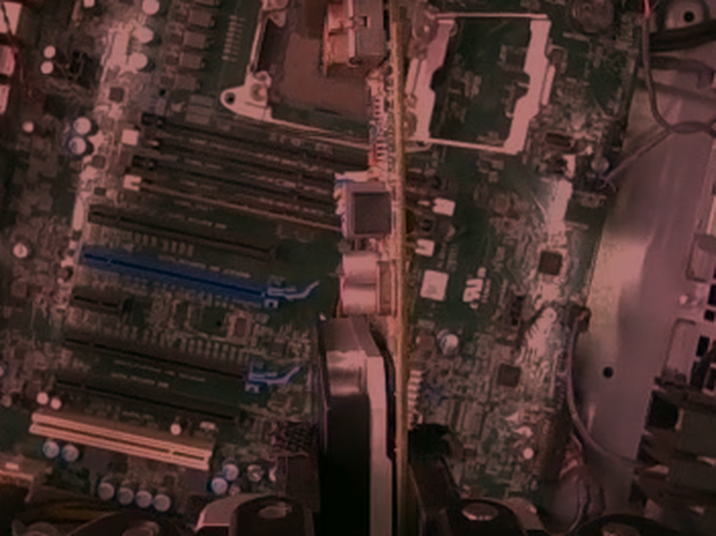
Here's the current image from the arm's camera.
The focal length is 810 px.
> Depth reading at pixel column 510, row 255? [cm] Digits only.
39.4
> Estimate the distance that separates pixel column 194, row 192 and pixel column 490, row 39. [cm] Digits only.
16.0
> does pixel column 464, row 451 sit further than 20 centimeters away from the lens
Yes
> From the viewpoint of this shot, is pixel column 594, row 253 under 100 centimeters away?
Yes
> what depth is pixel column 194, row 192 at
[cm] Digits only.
37.7
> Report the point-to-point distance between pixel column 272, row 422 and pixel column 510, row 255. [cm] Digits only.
14.1
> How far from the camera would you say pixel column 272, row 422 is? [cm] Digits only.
39.2
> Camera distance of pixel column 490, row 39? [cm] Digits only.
38.4
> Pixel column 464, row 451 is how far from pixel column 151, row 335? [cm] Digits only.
16.1
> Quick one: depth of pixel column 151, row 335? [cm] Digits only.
38.4
